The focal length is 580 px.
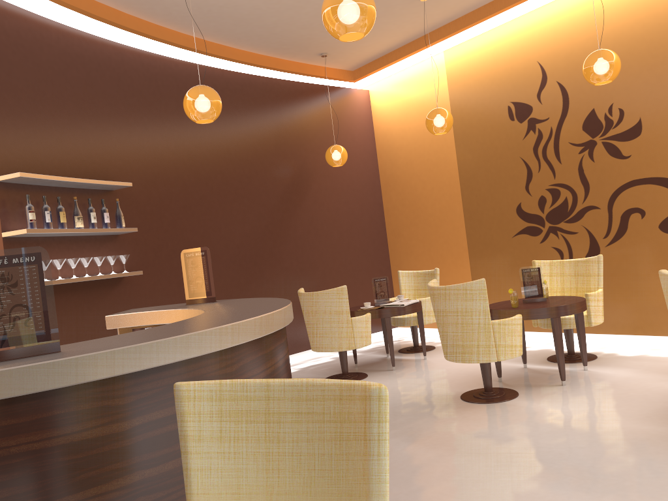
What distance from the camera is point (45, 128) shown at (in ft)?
16.8

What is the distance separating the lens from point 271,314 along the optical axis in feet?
9.30

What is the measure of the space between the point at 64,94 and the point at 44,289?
12.4ft

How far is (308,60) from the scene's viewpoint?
787 centimetres

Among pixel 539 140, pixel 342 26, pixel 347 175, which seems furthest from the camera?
pixel 347 175

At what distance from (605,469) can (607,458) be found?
166 mm

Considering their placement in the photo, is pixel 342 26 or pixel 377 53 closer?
pixel 342 26

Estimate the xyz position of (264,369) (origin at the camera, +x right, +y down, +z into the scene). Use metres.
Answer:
(-0.34, 0.58, 2.81)

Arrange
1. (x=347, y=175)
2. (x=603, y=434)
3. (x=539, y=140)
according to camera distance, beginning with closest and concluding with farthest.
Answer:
(x=603, y=434), (x=539, y=140), (x=347, y=175)

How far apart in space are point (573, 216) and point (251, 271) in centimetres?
387

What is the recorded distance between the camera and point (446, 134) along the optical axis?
7.87 m

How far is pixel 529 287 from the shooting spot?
5356mm

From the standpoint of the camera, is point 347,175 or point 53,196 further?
point 347,175

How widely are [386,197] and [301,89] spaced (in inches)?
81.5

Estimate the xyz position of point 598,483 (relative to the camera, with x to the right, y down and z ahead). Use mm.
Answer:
(1373, 1207, 3003)

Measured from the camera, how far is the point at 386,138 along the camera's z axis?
28.8ft

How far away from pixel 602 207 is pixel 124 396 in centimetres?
564

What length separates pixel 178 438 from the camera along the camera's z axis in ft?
7.56

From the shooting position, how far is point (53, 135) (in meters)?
5.19

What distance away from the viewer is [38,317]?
221cm

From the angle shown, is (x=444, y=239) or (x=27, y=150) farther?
(x=444, y=239)

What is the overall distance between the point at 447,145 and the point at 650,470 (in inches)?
215

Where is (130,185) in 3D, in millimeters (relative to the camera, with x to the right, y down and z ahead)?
(-1983, -631, 5628)
